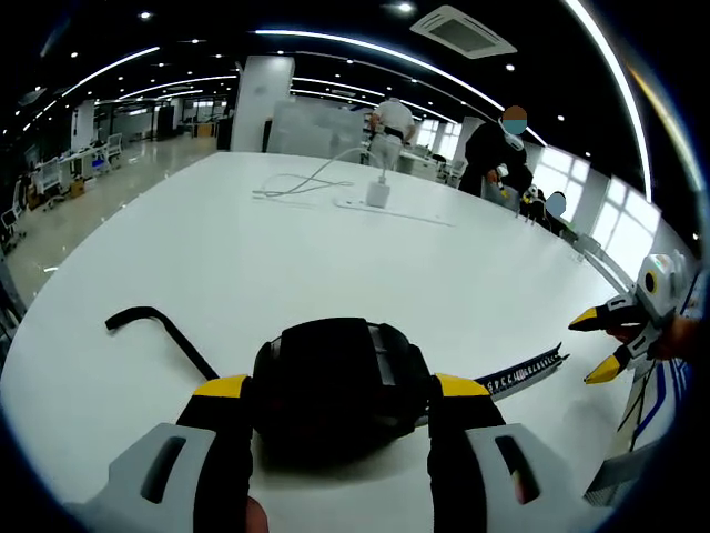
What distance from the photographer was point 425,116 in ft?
17.016

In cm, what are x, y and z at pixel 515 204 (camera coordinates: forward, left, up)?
(120.7, -107.6, 42.4)

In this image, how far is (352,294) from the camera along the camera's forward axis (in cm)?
24.8

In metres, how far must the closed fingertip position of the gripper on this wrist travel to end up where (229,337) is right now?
0.114

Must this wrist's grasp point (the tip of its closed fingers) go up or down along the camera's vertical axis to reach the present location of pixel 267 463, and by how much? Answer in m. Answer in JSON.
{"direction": "down", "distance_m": 0.055}

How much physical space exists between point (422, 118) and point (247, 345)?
6.899 metres

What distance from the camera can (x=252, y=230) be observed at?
1.037 feet

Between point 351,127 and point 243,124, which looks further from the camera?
point 243,124

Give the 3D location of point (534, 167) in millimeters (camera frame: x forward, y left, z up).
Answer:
(4152, -4683, 2616)

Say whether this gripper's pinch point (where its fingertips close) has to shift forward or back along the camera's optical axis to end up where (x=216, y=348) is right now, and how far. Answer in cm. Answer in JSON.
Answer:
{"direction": "forward", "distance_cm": 4.0}

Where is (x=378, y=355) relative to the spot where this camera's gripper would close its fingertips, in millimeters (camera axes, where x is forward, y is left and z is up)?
(-34, -7, 27)

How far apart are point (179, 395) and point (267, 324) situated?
99 mm

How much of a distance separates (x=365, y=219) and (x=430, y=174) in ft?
10.531

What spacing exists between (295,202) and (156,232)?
26.5 cm

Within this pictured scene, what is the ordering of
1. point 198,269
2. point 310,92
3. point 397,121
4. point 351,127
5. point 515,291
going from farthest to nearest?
1. point 310,92
2. point 397,121
3. point 351,127
4. point 515,291
5. point 198,269

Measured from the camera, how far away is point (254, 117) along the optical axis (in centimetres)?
340.4

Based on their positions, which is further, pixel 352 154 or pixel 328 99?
pixel 328 99

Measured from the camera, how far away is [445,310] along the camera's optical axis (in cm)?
25.7

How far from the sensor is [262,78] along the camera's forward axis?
299.0cm

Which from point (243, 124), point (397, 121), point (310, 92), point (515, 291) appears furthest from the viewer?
point (310, 92)

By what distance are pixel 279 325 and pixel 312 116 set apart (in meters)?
1.085

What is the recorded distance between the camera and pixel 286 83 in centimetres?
324.3

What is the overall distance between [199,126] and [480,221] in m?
5.725

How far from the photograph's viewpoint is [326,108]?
930 millimetres

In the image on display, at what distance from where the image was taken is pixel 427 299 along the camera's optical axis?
0.881ft

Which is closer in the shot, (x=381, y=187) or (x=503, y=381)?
(x=503, y=381)

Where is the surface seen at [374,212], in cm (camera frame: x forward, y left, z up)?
(47.8, -5.1, 12.0)
